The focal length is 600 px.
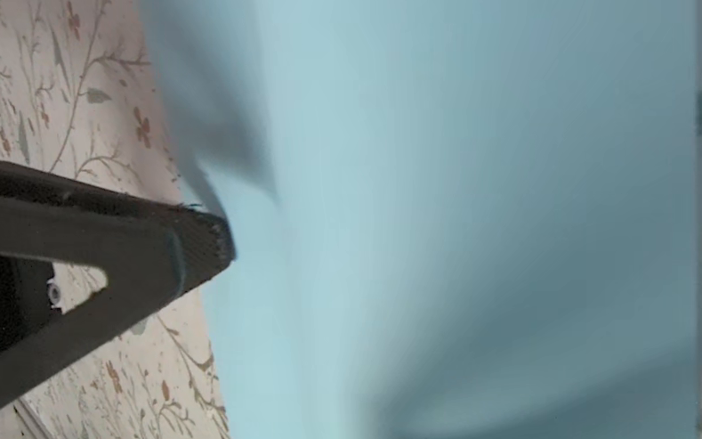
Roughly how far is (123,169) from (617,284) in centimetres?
22.4

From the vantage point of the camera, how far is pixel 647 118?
7.5 centimetres

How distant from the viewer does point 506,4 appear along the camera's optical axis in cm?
8.4

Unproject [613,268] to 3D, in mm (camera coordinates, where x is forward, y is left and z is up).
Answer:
(84, -40, -7)

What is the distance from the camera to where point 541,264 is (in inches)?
3.65

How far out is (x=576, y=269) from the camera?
88 millimetres

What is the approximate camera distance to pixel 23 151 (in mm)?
400

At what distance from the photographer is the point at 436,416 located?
119mm

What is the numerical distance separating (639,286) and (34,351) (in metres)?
0.131

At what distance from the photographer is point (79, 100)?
0.952ft

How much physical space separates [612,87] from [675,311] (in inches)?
1.27

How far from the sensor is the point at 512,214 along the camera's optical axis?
0.307ft

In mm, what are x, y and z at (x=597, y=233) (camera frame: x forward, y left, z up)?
(85, -38, -2)

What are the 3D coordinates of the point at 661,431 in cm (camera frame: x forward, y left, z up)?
(8.6, -4.9, -3.2)

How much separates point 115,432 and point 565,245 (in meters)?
0.375

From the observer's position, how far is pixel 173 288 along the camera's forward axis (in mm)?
156
